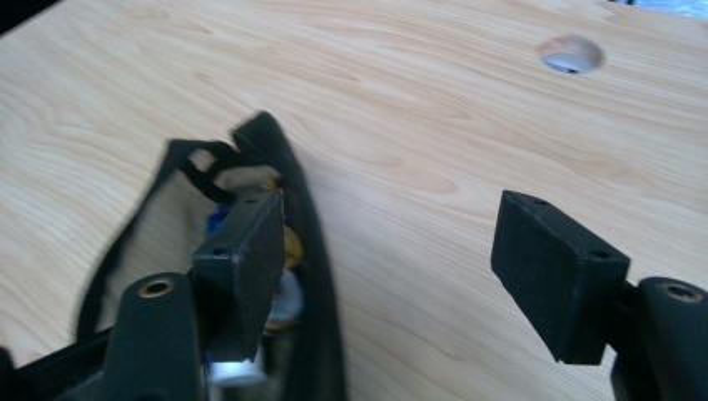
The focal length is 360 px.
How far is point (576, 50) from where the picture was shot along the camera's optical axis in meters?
0.297

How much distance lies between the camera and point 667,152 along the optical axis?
0.236 metres

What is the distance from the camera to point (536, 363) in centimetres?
17.9

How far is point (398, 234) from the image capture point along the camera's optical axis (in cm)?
22.6

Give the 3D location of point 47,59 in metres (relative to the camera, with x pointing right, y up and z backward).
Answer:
(-0.323, 0.148, -0.380)

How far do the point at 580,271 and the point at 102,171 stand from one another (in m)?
0.324

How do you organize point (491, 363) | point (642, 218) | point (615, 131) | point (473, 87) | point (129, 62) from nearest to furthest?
point (491, 363) → point (642, 218) → point (615, 131) → point (473, 87) → point (129, 62)

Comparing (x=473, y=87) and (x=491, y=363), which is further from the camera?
(x=473, y=87)

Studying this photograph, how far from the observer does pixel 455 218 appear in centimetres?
22.7

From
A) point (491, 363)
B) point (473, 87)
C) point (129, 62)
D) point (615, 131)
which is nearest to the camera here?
point (491, 363)

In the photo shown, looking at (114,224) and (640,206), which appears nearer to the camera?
(640,206)

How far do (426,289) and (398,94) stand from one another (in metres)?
0.161

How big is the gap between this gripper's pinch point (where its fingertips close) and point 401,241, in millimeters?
114

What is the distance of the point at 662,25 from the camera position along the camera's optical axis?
30.1cm

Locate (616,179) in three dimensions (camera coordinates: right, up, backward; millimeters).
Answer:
(168, 13, -229)

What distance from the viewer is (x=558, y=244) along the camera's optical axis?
77mm

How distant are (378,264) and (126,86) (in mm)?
298

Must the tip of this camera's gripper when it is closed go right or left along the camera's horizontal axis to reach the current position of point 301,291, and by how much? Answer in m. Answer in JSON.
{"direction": "left", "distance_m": 0.035}

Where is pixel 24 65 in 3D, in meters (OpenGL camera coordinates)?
(-0.345, 0.141, -0.379)

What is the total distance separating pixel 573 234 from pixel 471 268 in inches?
5.40

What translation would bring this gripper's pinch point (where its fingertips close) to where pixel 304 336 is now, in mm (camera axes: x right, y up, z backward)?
(-33, -62, -71)

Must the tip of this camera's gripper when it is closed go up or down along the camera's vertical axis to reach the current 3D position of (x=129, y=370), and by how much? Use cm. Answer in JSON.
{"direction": "down", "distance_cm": 1.7}

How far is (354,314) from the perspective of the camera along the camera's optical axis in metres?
0.202

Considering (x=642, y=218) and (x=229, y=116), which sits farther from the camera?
(x=229, y=116)

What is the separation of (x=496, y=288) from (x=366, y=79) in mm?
196

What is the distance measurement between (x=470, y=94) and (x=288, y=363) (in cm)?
23.0

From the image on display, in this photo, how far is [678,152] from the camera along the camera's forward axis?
0.235 metres
